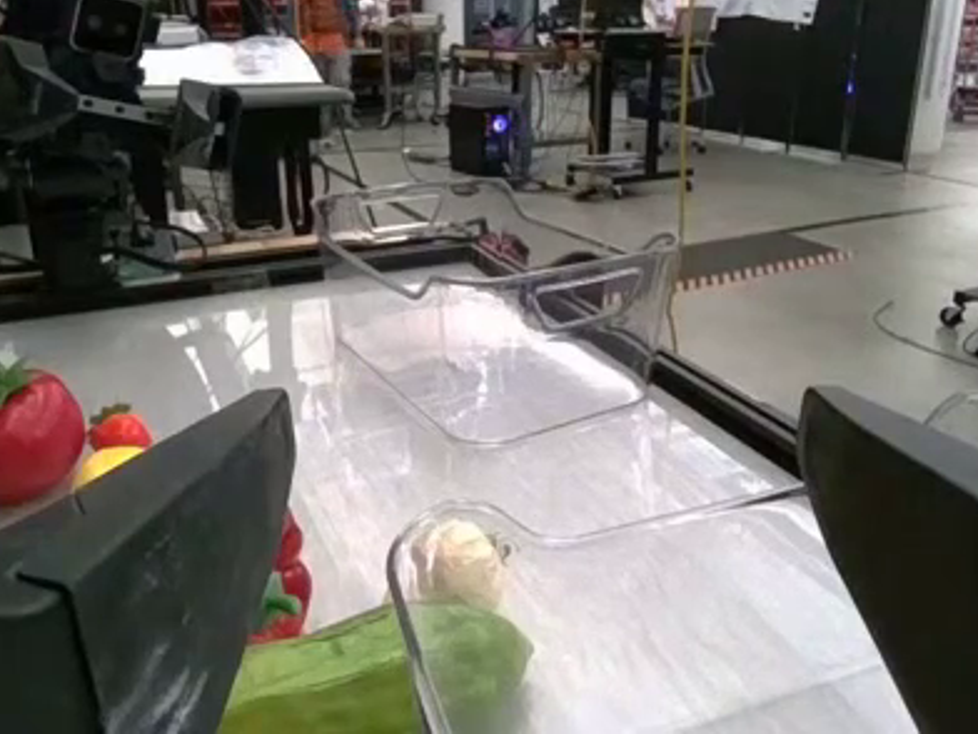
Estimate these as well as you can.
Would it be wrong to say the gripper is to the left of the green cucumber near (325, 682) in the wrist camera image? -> Yes
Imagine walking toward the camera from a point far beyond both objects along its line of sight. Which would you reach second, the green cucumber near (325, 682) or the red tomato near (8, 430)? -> The green cucumber
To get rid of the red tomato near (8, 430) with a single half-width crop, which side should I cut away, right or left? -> Left
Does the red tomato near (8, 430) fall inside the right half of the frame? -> No
